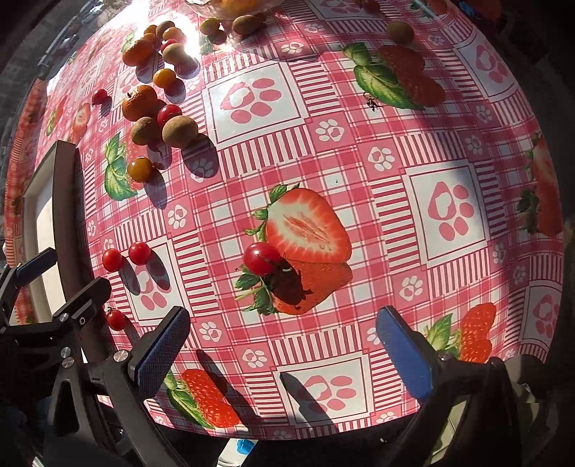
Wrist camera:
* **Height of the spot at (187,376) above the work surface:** 0 cm
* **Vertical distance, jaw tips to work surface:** 2 cm
